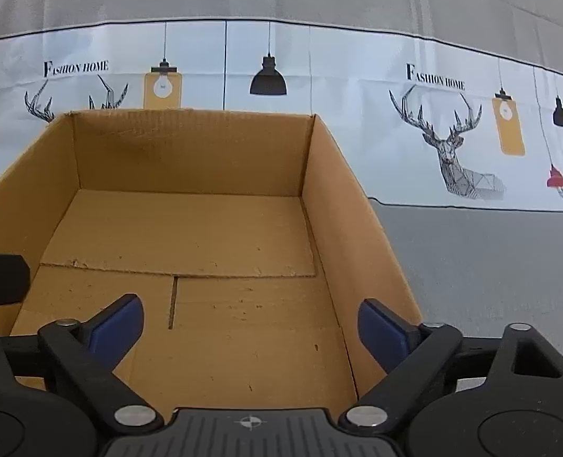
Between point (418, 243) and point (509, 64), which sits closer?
point (418, 243)

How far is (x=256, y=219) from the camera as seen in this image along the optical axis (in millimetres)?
425

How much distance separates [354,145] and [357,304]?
0.38 m

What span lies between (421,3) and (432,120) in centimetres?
22.3

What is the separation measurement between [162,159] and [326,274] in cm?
22.1

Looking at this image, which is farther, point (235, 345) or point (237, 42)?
point (237, 42)

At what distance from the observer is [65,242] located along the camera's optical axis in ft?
1.18

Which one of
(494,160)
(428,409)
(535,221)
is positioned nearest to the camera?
(428,409)

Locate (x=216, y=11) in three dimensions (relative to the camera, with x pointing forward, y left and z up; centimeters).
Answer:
(55.7, 10.0, 34.9)

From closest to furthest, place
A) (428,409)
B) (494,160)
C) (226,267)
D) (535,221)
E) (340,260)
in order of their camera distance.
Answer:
(428,409)
(340,260)
(226,267)
(535,221)
(494,160)

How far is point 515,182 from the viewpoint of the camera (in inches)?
23.69

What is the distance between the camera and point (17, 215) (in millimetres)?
285

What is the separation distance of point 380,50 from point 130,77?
16.57 inches

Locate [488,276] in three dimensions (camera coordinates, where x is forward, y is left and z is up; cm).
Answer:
(41.6, -24.5, -5.9)

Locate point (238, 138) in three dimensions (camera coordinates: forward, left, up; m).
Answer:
(0.416, 0.046, 0.097)

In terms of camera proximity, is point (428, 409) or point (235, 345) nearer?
point (428, 409)

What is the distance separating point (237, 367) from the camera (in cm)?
27.8

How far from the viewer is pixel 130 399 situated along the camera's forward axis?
0.200 ft

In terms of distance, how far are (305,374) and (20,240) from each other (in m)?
0.27

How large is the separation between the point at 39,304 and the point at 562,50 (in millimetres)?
1039

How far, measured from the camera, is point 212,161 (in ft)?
1.41

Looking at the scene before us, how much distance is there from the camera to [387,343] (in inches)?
4.38

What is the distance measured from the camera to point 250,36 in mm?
576
